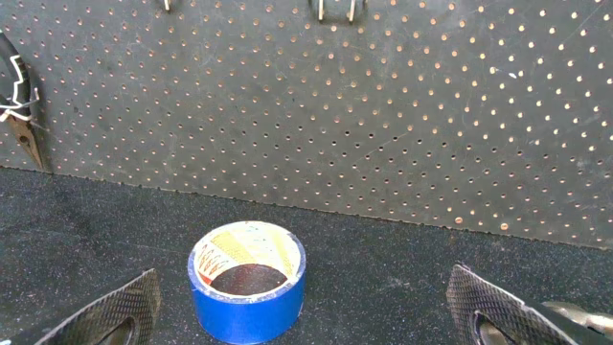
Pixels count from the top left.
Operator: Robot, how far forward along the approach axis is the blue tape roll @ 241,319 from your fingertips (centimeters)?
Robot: 6.9 cm more.
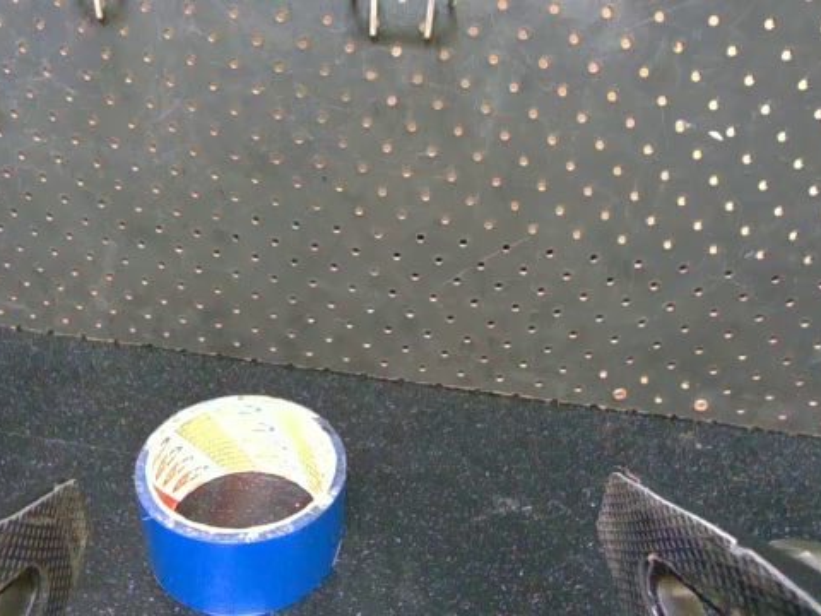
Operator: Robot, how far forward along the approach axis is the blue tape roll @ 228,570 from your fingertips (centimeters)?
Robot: 6.9 cm more.
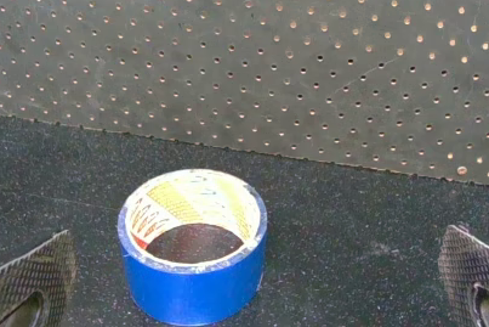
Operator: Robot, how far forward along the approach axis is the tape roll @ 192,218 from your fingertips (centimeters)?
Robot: 14.8 cm more.
